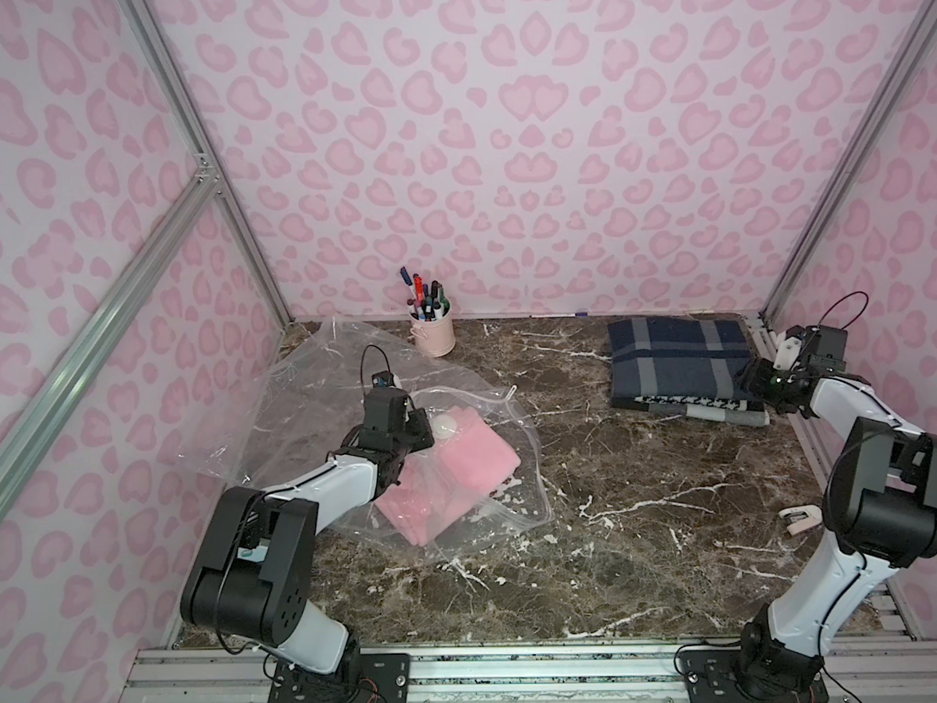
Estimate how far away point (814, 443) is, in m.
1.03
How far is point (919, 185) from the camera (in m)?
0.84
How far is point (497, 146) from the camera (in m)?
0.96
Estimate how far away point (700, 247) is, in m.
1.13
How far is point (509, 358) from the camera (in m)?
1.16
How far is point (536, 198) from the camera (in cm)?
103.8
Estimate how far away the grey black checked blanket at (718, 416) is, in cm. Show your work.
Real size ~ 20.2 cm
Edges: (665, 413), (770, 418)
Size in pixels = sqrt((770 - 665)**2 + (418 - 413)**2) = 105 px
Focal length ~ 510 px
Distance = focal length * real size / size in pixels = 510 * 20.2 / 105 = 98.1 cm
